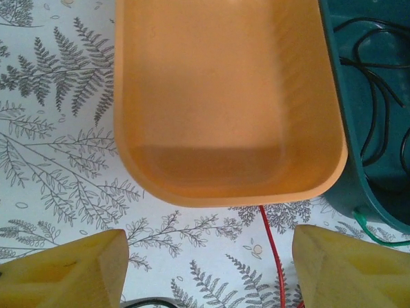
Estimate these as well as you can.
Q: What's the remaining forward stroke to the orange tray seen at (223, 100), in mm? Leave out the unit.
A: 170
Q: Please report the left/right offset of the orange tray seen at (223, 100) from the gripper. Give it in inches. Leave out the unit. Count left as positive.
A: -0.6
